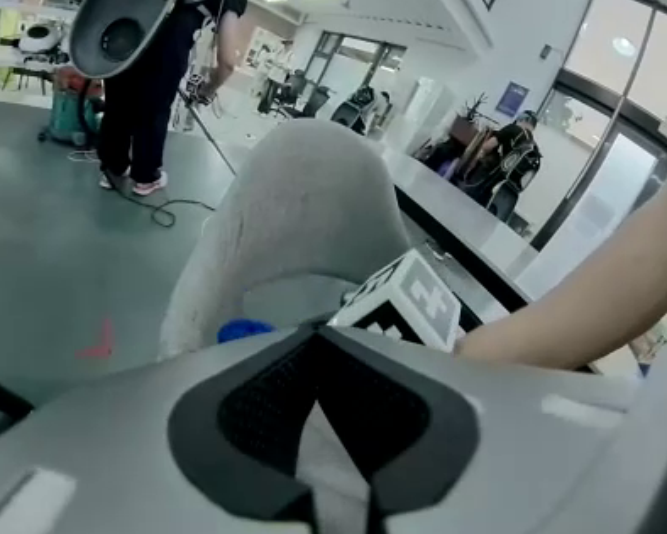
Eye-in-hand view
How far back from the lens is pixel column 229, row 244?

274 millimeters.

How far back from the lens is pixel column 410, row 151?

3292 millimeters.

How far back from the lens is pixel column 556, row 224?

2653 millimeters.

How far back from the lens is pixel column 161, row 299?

828 millimeters.

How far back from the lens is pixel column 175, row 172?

1369 millimeters.

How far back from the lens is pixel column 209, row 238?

248 millimeters.

